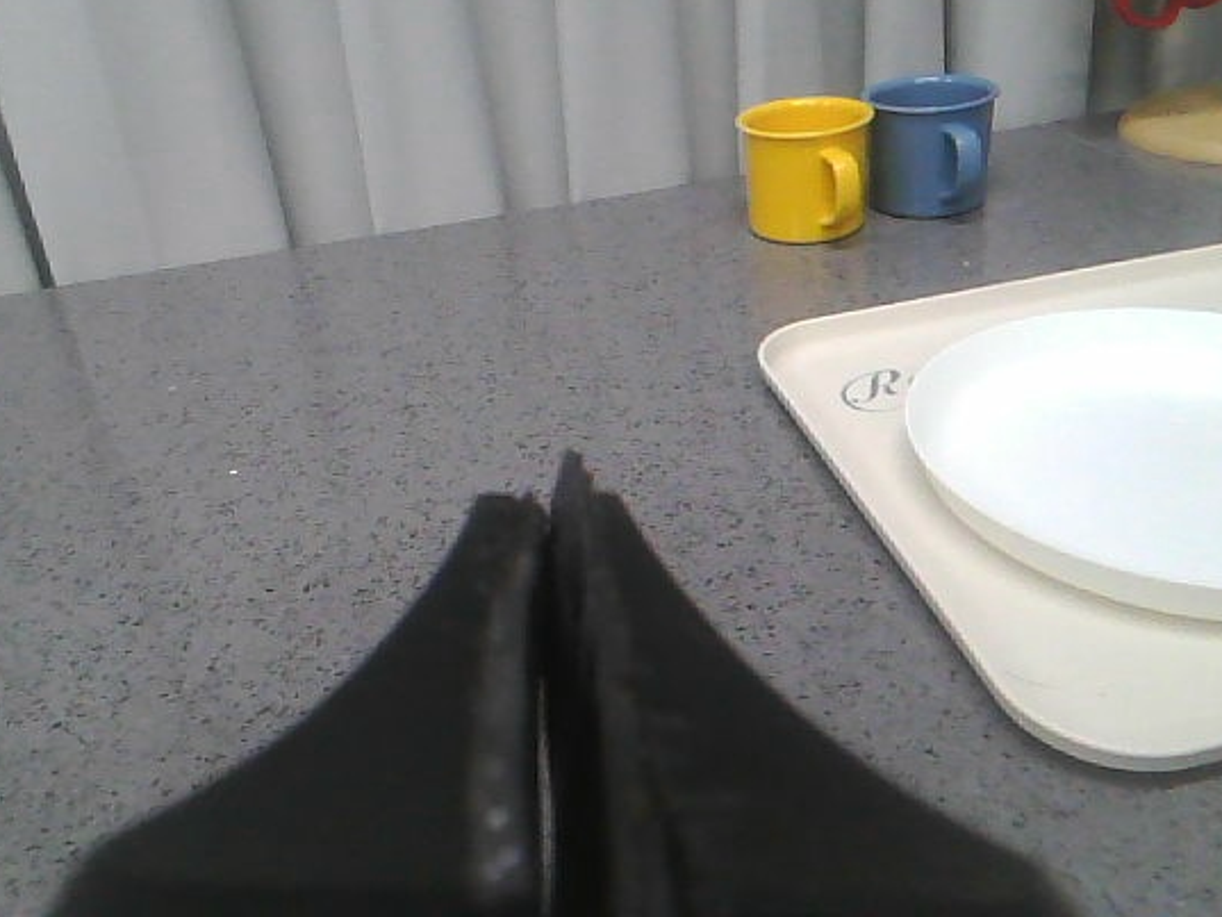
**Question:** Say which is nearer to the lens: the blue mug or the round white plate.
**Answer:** the round white plate

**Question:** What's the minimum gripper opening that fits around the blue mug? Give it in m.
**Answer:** roughly 0.063 metres

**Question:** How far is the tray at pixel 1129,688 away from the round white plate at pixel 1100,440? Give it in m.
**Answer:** roughly 0.128 metres

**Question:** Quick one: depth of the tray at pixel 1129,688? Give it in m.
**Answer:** roughly 0.317 metres

